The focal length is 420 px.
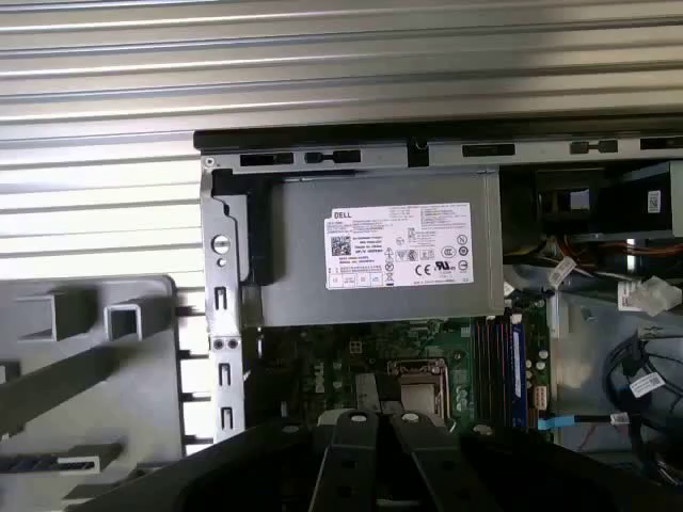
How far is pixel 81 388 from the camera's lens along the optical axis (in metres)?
0.343

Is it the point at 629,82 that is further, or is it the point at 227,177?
the point at 629,82

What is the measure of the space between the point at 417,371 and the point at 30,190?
1.257 ft

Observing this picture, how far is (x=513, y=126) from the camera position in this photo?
211 millimetres

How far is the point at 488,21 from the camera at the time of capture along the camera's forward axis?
0.369 metres

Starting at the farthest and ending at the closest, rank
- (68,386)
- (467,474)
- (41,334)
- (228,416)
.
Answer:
(41,334) > (68,386) > (228,416) > (467,474)

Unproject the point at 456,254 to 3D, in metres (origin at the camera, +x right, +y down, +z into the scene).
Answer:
(0.060, -0.003, 0.224)

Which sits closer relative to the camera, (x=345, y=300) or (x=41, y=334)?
(x=345, y=300)

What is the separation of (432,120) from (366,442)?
32.8cm

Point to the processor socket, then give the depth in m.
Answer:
(411, 389), 0.364 m

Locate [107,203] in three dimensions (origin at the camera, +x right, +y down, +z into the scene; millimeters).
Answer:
(-212, -52, 377)

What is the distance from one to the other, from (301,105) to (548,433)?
0.361 m

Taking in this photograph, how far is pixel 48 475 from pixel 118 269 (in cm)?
19.6

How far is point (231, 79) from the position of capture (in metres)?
0.372

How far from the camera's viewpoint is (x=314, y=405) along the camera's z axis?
1.208ft

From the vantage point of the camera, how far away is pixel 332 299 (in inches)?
8.81

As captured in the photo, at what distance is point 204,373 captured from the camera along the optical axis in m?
0.381

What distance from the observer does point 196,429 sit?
38.3cm
